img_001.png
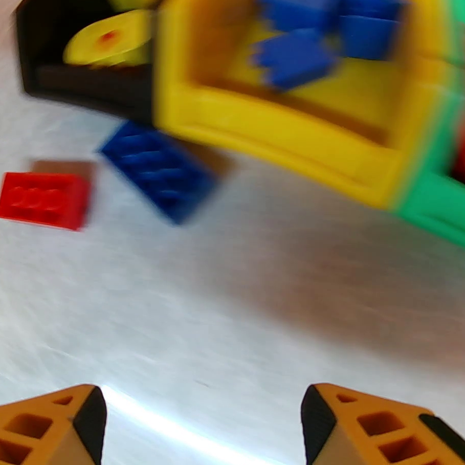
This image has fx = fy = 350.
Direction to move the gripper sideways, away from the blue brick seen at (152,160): right.
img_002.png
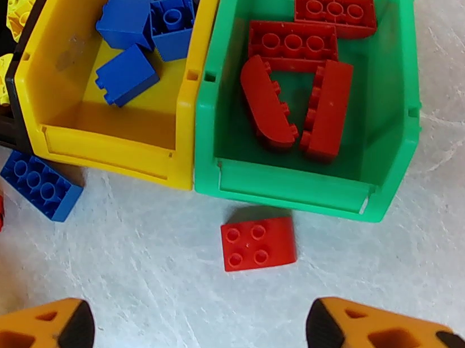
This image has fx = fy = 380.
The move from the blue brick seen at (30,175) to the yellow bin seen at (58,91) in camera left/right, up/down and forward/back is 3cm to the right, 6cm up and 0cm back.
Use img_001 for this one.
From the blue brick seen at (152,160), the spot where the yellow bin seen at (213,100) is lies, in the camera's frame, 3cm to the right, 2cm up and 3cm back.
